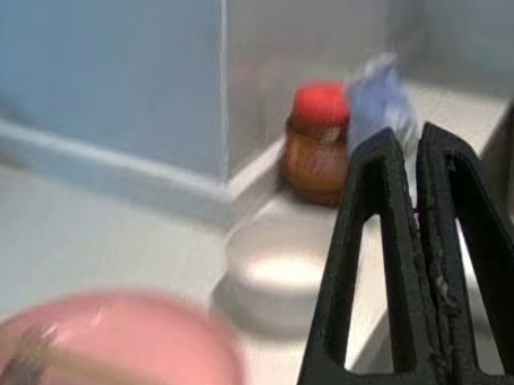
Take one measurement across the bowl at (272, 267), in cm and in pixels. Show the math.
True size ≈ 10.4 cm
Edges: (259, 330), (285, 211)
Size in pixels = √((285 - 259)² + (330 - 211)²) = 122 px
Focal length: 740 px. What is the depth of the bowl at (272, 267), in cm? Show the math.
Distance from the camera = focal length · true size / size in pixels = 740 · 10.4 / 122 = 63.1 cm
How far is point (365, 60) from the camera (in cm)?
97.6
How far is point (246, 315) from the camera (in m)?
0.60
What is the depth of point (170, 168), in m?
0.74
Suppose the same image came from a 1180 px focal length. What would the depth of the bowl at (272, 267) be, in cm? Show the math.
Distance from the camera = focal length · true size / size in pixels = 1180 · 10.4 / 122 = 100.6 cm
